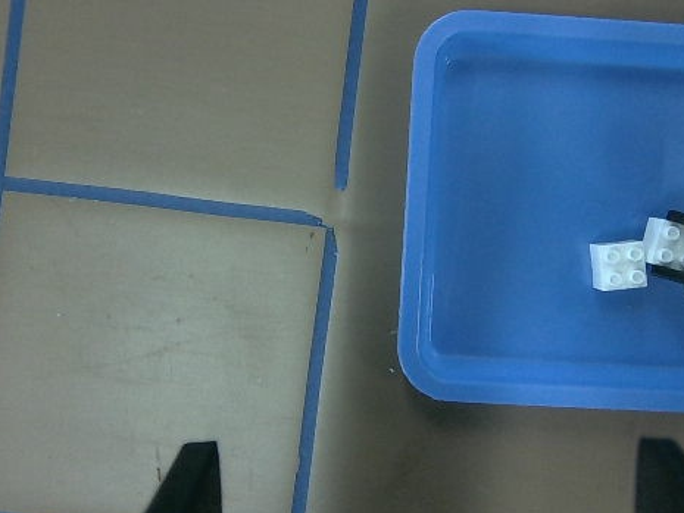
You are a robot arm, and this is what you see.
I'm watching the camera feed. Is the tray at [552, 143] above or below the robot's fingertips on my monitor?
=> Above
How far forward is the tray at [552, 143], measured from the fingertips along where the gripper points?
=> 34.1 centimeters
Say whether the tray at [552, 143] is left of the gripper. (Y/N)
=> N
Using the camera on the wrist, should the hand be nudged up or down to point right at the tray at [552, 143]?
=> Up
